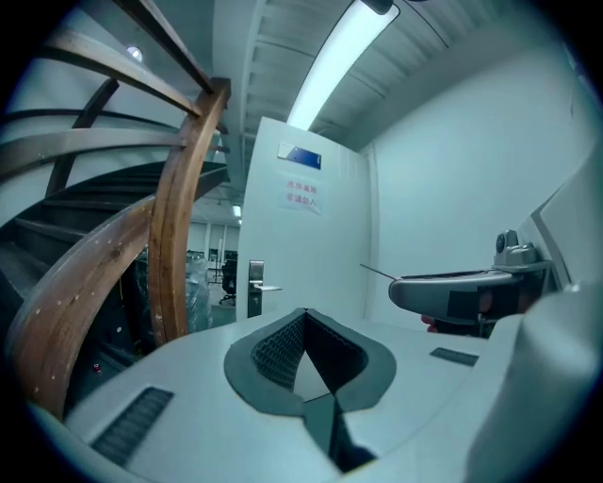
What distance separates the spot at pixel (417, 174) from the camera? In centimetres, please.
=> I'd say 67.4 centimetres.
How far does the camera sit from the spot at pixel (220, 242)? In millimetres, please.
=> Depth: 3866 millimetres.
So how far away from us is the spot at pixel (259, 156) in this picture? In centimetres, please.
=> Its depth is about 68.5 centimetres.
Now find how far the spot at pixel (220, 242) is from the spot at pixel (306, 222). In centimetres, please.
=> It's about 394.5 centimetres.
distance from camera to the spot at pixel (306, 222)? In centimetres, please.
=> About 78.4 centimetres.
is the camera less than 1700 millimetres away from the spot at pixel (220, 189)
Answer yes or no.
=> no
